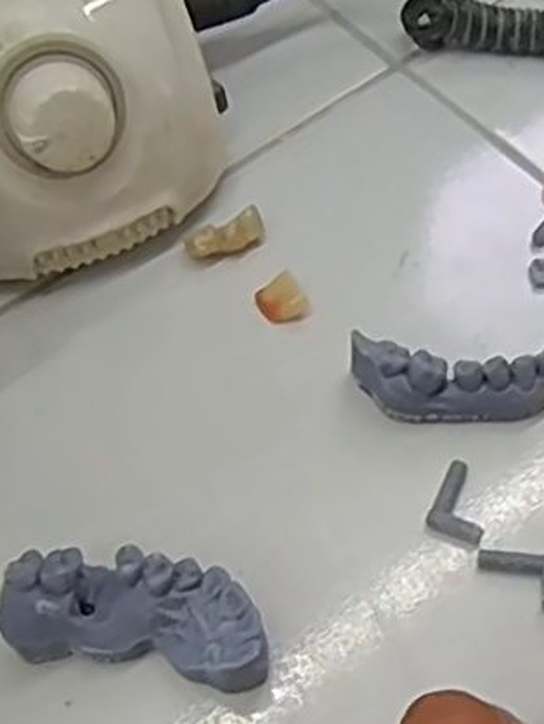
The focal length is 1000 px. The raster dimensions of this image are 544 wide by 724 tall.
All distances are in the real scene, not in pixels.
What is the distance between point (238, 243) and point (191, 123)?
40 mm

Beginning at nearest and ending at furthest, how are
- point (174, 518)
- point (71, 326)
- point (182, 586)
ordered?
point (182, 586) → point (174, 518) → point (71, 326)

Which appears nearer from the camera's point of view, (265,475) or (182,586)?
(182,586)

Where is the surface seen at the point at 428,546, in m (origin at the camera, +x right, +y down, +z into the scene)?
(0.043, 0.050, 0.271)

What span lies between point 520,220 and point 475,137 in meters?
0.038

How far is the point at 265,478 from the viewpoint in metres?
0.287

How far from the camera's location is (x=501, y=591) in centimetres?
26.3

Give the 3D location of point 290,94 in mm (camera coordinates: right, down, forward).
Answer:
(7, -96, 365)

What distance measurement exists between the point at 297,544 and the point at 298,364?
0.191 feet

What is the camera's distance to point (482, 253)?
0.324 m

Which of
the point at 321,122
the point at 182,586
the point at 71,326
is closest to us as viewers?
the point at 182,586

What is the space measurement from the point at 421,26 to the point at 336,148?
0.188ft

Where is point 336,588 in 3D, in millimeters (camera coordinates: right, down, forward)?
(18, 61, 268)

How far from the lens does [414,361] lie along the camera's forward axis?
0.925 ft

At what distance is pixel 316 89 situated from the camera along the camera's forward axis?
1.202 ft

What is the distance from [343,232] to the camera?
12.96 inches

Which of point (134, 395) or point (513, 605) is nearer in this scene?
point (513, 605)

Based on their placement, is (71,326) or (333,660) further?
(71,326)

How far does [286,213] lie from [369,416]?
80 millimetres

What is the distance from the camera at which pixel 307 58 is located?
0.374 m

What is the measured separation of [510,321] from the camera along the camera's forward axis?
1.015 feet

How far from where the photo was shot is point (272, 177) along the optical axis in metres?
0.345

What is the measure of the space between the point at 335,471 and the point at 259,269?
75mm
